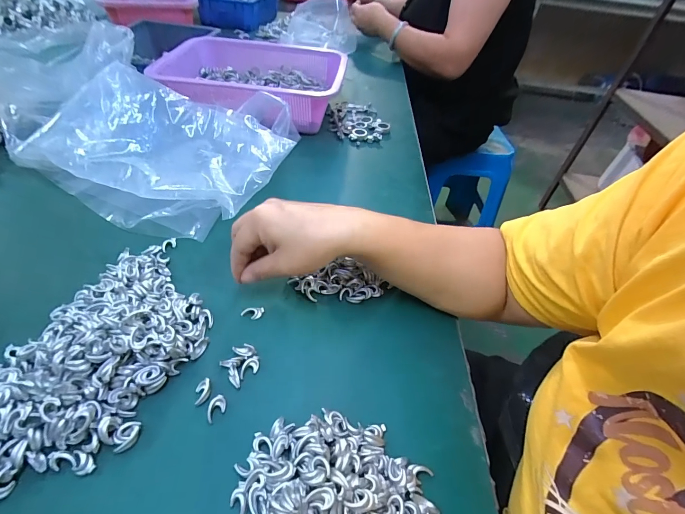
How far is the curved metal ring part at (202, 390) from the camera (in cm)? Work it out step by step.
Opposite edges: (204, 378), (203, 403)
True size ≈ 2.0 cm
Size in pixels = √((204 - 203)² + (403 - 378)²) = 25 px
Focal length ≈ 330 px
Depth = focal length × true size / size in pixels = 330 × 2.0 / 25 = 26.4 cm
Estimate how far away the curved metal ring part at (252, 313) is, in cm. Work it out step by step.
Opposite edges: (240, 314), (263, 313)
True size ≈ 2.3 cm
Size in pixels = √((263 - 240)² + (314 - 313)²) = 23 px
Depth = focal length × true size / size in pixels = 330 × 2.3 / 23 = 33.0 cm
